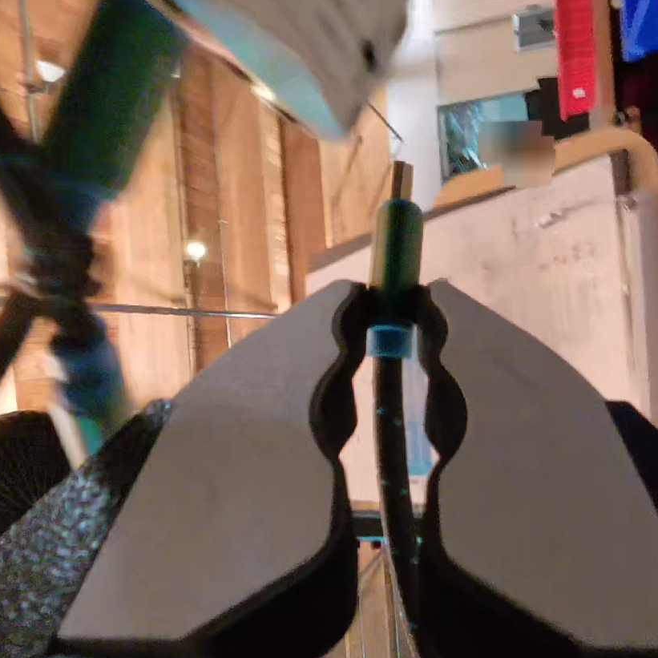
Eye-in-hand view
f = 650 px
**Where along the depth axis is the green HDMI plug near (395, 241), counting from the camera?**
It's about 0.13 m away.

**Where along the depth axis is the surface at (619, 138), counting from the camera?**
It's about 0.50 m away.

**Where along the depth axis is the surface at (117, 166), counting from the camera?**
It's about 0.09 m away.

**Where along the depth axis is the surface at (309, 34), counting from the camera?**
It's about 0.11 m away.

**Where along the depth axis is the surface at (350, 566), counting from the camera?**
It's about 0.08 m away.

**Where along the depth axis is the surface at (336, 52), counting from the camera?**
It's about 0.12 m away.

